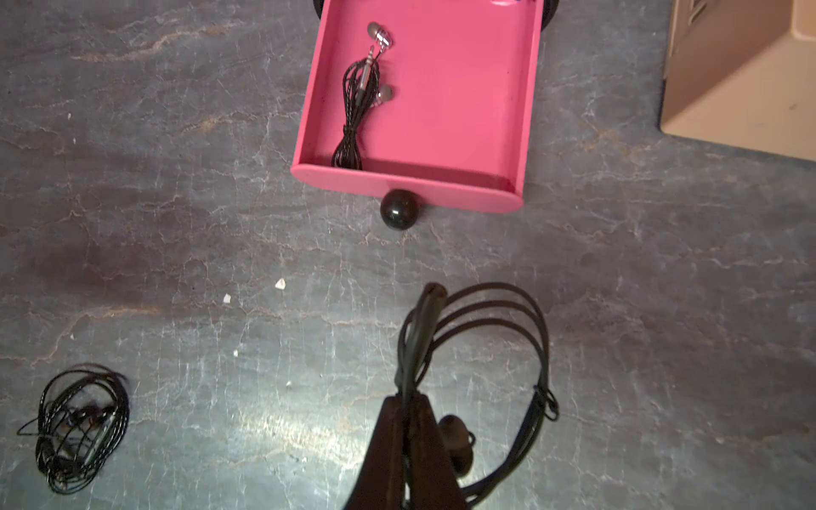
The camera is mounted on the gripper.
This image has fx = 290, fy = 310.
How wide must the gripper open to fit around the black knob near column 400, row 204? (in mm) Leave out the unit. 29
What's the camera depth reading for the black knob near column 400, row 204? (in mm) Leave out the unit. 212
